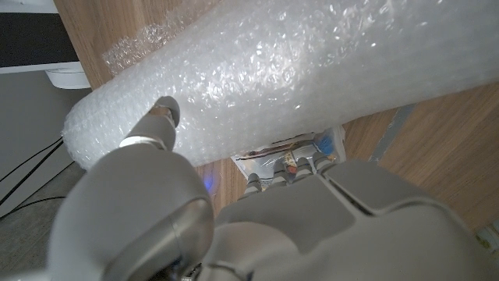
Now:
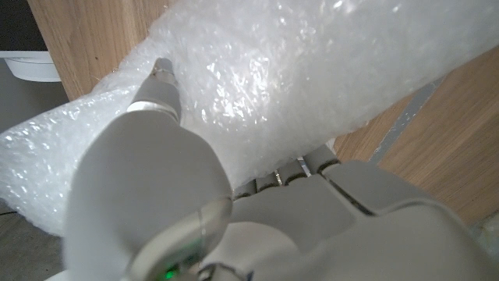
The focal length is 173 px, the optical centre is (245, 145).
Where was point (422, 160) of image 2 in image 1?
[444, 134]
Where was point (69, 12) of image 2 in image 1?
[91, 17]
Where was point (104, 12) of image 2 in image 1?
[119, 13]
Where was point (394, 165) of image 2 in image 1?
[411, 142]
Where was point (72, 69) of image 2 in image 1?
[96, 68]
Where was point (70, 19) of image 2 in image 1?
[92, 23]
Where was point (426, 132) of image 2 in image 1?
[445, 102]
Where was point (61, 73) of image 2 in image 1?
[87, 73]
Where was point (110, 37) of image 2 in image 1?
[125, 36]
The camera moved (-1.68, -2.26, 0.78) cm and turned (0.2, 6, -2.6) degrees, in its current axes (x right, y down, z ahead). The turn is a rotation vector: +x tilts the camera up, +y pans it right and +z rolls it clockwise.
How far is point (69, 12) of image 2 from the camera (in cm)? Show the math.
In image 1: (91, 17)
Lens distortion: small, but non-square pixels can throw off triangulation
Depth ~ 19.1 cm
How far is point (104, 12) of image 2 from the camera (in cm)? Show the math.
In image 1: (119, 13)
Lens distortion: small, but non-square pixels can throw off triangulation
Depth ~ 18.8 cm
